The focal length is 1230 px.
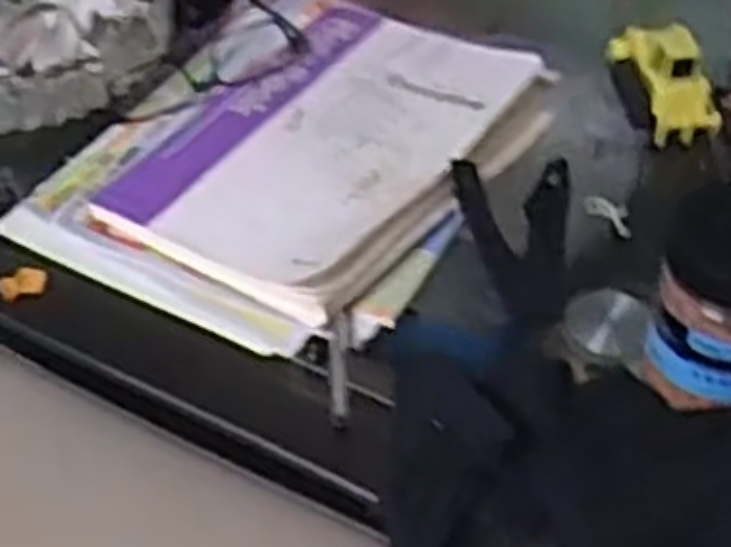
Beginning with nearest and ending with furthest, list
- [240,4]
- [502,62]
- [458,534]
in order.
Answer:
[458,534] < [502,62] < [240,4]

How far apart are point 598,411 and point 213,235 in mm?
246

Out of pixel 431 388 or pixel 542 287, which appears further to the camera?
pixel 542 287

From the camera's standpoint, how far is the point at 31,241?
0.744m

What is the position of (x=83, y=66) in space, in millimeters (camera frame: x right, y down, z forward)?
(-187, -138, 810)

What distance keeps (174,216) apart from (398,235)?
0.134 m

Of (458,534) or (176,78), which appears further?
(176,78)

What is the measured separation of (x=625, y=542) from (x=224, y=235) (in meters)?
0.291

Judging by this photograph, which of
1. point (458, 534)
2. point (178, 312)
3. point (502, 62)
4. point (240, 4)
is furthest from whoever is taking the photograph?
point (240, 4)

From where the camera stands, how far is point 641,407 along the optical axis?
24.45 inches

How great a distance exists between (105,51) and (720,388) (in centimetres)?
47.7

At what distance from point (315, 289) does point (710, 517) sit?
0.238 meters

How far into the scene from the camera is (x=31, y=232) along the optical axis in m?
0.747

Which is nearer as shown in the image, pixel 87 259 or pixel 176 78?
pixel 87 259

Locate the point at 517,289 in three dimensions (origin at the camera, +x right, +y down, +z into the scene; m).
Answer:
(0.086, 0.009, 0.697)

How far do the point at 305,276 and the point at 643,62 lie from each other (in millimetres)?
304

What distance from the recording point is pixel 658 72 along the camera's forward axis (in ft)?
2.686

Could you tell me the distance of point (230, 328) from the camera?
69.5 centimetres

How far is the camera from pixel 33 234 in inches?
29.37

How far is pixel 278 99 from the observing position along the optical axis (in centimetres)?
81.0

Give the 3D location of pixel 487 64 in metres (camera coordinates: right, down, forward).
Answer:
(0.081, -0.139, 0.819)

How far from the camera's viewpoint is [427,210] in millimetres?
724

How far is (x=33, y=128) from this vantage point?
80.6cm
